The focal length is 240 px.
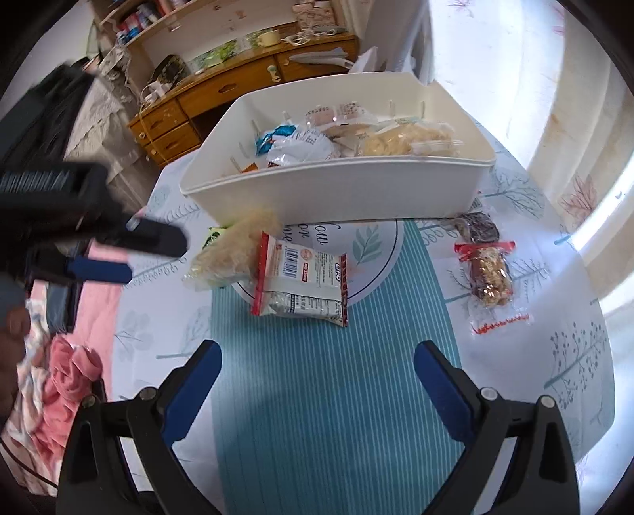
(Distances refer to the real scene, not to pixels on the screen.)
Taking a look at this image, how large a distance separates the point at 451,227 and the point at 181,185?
285 millimetres

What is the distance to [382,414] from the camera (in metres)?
0.163

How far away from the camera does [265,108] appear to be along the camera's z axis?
0.333 metres

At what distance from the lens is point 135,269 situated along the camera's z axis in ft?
0.982

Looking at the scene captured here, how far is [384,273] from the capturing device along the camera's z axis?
0.216m

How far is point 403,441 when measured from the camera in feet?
0.486

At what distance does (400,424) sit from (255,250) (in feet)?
0.589

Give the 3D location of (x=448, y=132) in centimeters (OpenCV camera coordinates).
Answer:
(10.8, -11.7, 15.6)

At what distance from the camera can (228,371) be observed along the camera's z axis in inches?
8.00

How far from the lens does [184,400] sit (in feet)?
0.236

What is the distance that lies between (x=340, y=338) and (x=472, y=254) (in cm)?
13.8

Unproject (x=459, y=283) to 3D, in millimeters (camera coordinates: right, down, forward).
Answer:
(129, 9, 196)

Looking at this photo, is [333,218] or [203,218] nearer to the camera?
[333,218]

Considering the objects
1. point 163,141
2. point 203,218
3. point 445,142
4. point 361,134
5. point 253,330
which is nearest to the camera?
point 445,142

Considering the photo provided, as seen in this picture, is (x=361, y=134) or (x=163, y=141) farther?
(x=163, y=141)

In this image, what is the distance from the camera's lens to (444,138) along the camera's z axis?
0.154 metres

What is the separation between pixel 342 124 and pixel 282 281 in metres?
0.204

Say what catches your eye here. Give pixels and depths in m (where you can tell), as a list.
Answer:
- white bin (329, 194): 0.210 m
- red-and-white packet (303, 283): 0.191 m
- dark wrapped snack (482, 228): 0.196 m
- clear wrapper (489, 275)
